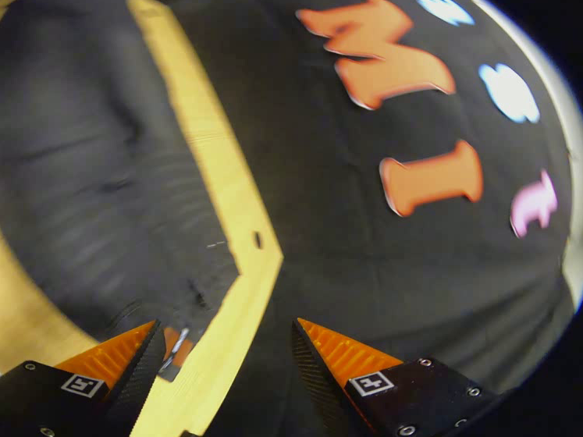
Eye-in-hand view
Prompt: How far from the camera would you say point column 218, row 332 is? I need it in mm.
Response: 339 mm

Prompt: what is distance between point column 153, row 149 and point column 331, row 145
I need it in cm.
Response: 44.4 cm

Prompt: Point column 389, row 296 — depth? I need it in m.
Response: 0.683 m

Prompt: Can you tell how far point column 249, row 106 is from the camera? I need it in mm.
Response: 605 mm

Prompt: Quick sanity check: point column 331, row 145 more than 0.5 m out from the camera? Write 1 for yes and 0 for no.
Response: 1

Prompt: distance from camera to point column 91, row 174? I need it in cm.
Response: 18.2 cm

